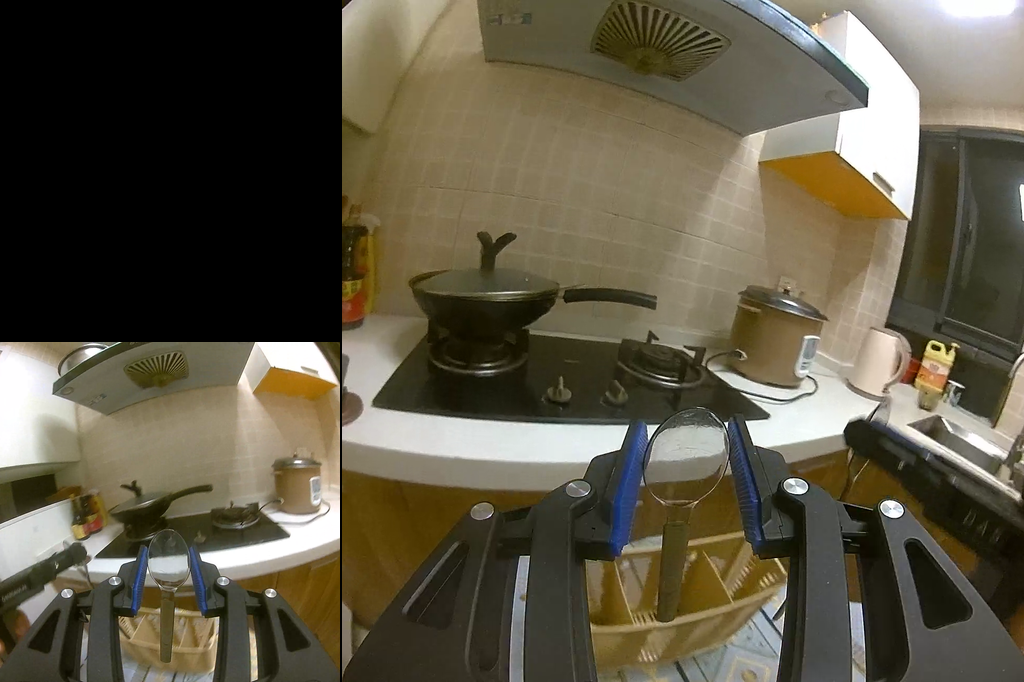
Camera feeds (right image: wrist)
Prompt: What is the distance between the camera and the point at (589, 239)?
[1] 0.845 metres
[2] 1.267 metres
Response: 1

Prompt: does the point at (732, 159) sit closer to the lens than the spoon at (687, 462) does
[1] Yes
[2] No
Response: 2

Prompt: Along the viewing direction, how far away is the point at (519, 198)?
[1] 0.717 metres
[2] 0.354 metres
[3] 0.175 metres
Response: 1

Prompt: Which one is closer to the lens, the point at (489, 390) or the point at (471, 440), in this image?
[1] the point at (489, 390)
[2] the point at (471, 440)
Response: 2

